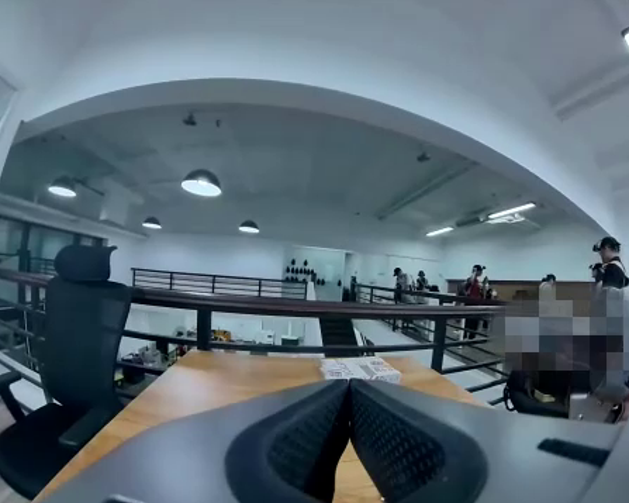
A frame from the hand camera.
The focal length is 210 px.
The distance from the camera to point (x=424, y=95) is 138.7cm.
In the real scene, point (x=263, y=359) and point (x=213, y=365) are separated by 20.5cm, point to point.
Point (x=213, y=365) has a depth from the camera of 73.1cm.
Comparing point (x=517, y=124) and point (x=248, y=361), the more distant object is point (x=517, y=124).
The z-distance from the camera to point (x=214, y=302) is 100.2cm.
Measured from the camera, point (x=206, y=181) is 298.1cm away.
